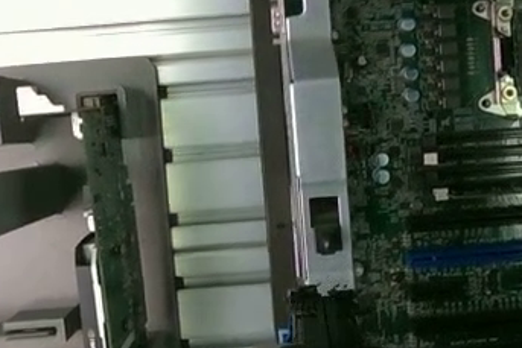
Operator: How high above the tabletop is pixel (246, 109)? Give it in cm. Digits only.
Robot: 0.0
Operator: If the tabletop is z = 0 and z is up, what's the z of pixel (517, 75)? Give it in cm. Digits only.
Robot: 1.7
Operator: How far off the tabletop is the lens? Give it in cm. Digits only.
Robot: 36.8
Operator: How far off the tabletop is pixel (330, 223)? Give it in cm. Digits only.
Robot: 16.4
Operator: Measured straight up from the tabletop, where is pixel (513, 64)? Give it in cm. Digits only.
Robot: 1.7
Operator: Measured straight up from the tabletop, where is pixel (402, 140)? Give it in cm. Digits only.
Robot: 1.6
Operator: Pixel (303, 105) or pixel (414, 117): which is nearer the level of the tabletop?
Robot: pixel (414, 117)
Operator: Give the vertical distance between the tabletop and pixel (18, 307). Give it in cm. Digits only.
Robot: 0.0
